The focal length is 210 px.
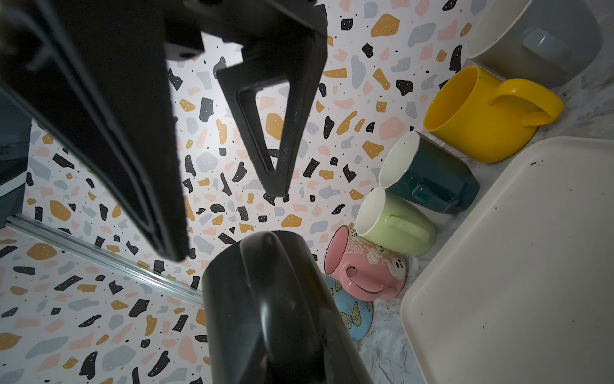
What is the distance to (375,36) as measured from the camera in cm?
49.4

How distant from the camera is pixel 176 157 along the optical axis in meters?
0.062

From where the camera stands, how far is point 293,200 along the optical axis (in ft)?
2.059

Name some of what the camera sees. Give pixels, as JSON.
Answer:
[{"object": "black mug", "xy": [265, 316]}]

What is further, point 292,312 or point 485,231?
point 485,231

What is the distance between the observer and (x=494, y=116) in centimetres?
24.2

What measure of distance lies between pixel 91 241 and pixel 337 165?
31.86 inches

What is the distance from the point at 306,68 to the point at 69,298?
0.846 metres

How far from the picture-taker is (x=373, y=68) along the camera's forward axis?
514 millimetres

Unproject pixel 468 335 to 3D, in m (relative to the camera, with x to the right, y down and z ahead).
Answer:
(0.176, 0.133, 0.229)

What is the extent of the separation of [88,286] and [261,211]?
0.536 meters

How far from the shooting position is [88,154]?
0.067 meters

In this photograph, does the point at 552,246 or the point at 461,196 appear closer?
the point at 552,246

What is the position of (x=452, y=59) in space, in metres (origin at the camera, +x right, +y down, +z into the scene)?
(0.344, -0.307, 0.497)

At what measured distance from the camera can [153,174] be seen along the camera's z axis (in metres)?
0.059

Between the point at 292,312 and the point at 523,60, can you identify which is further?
the point at 523,60

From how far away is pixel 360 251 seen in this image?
342mm

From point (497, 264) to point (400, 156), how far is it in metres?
0.175
